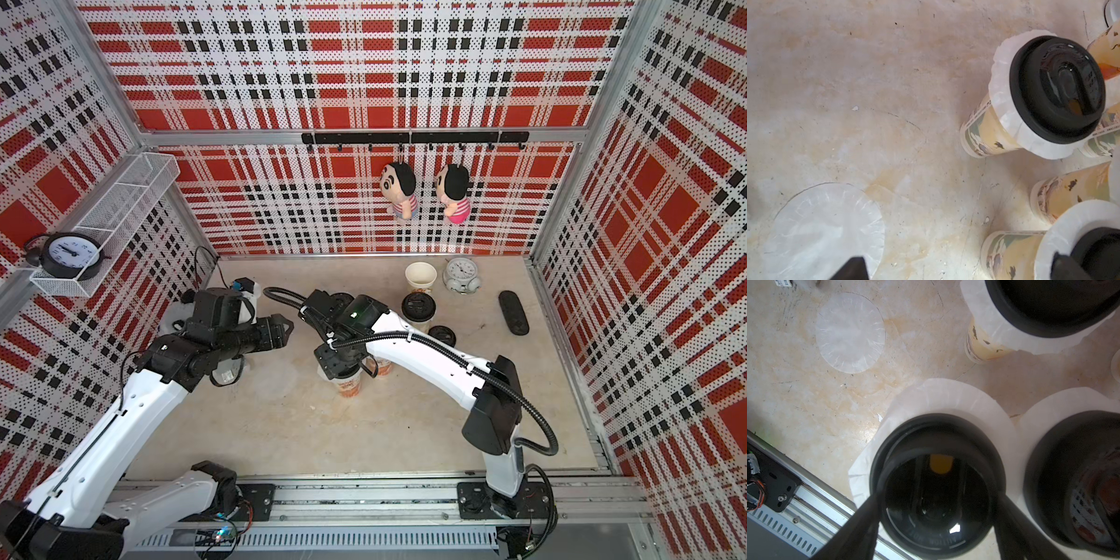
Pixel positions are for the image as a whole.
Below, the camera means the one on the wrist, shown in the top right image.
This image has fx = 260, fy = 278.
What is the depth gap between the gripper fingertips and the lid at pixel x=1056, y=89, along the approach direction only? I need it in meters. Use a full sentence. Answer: The along-axis distance from the fingertips to the lid at pixel x=1056, y=89 works out to 0.127 m.
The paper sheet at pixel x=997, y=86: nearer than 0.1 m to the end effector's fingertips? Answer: No.
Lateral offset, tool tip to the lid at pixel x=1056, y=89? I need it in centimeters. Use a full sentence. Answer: To be in line with the lid at pixel x=1056, y=89, the fingertips should slide 7.6 cm to the right.
